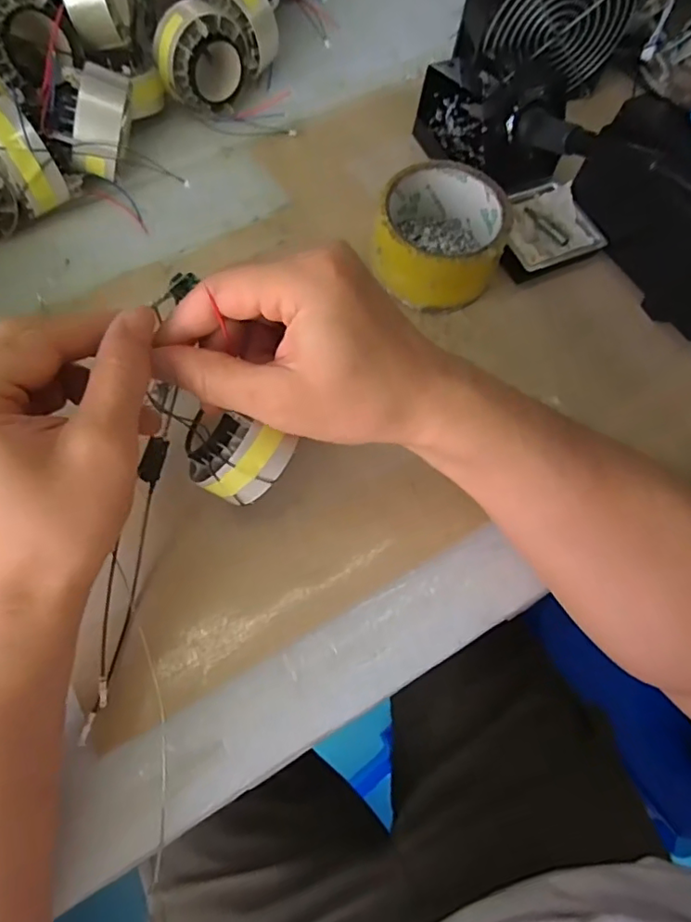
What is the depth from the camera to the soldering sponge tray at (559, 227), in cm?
39.7
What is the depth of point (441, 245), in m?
0.35
